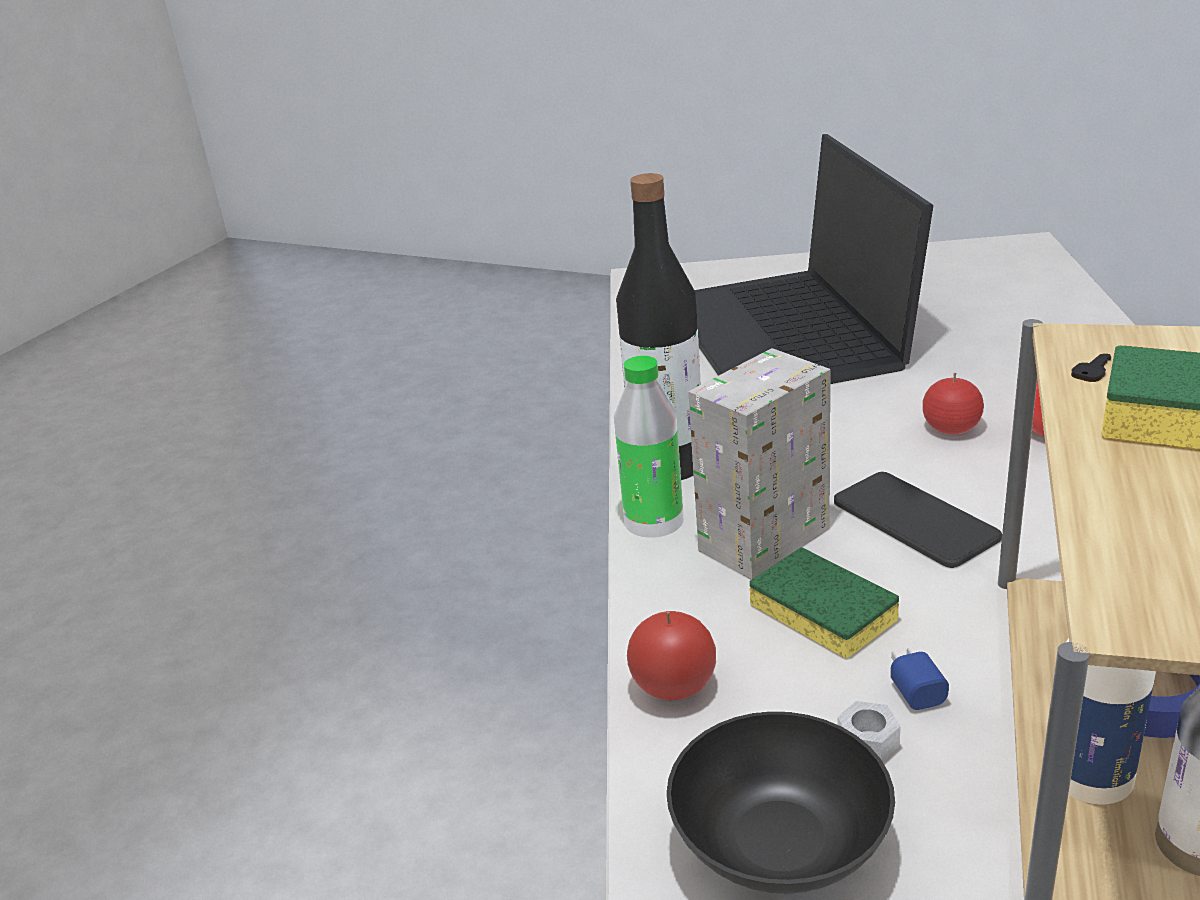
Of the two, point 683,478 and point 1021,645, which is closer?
point 1021,645

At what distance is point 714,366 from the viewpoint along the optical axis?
4.497 feet

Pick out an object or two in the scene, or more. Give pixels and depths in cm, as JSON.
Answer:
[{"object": "sponge", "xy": [824, 601], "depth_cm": 95.0}, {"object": "laptop", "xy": [840, 282], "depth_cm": 147.7}]

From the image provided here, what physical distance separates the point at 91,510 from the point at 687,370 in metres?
2.46

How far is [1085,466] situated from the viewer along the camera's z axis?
0.69 metres

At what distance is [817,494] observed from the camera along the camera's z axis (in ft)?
3.43

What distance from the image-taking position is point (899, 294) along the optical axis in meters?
1.32

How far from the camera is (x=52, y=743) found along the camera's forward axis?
2332 millimetres

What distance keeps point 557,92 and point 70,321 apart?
6.480 ft

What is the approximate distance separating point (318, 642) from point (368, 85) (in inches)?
96.44

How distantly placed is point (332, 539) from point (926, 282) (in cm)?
177.5

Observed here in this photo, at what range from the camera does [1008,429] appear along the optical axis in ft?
3.94

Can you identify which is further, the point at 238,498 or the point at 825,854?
the point at 238,498

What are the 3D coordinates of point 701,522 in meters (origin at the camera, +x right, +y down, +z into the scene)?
(0.091, 0.065, 1.047)

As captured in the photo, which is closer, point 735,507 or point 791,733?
point 791,733

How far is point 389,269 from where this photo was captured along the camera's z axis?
14.566 feet

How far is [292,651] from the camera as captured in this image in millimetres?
2511

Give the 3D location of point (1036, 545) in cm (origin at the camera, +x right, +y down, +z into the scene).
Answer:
(38.4, 8.4, 102.9)
